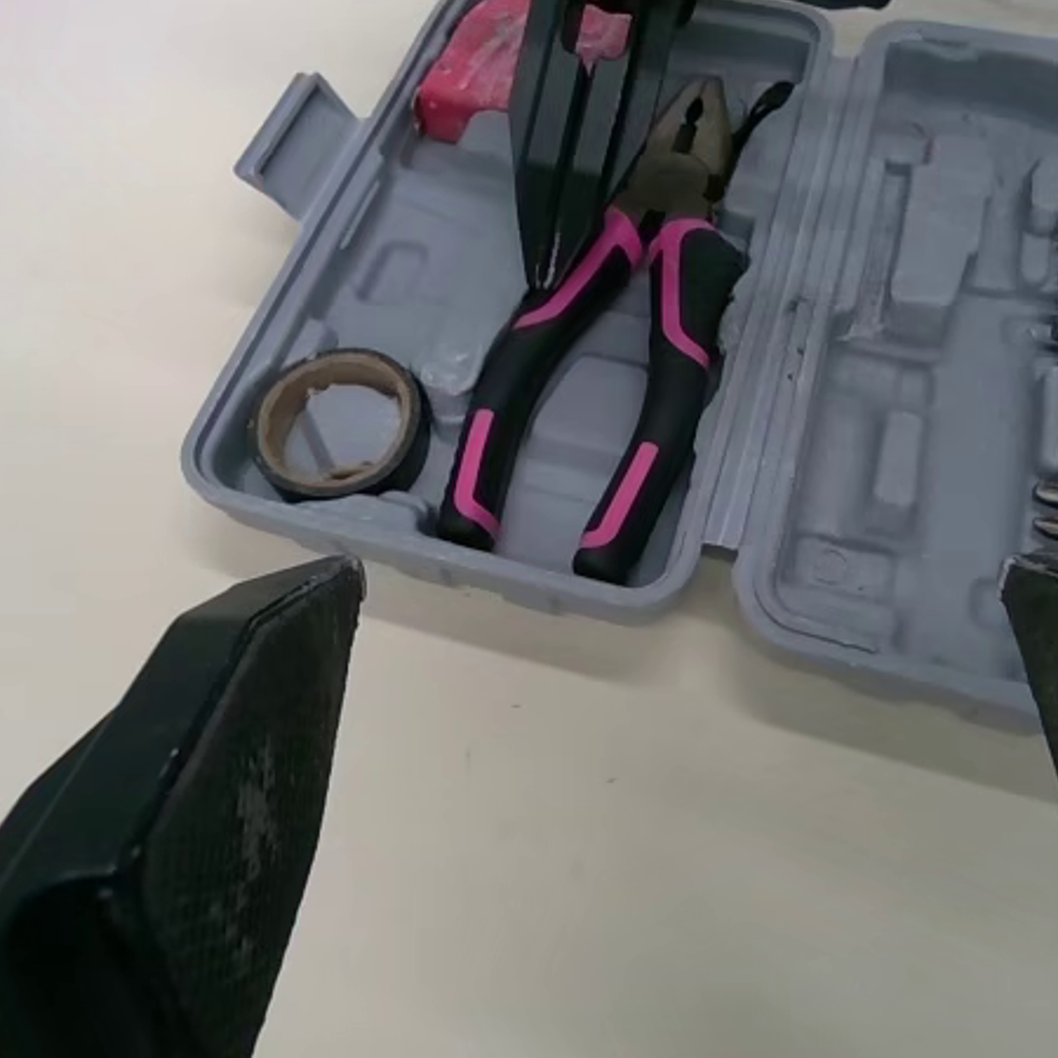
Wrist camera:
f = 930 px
Prompt: If the pink bit strip is towed to the right on screen, is it being pulled toward the tape roll?
Response: no

Prompt: To make the pink bit strip's bounding box enclose the tape roll as well, do you extend it on the right or left side?
Response: left

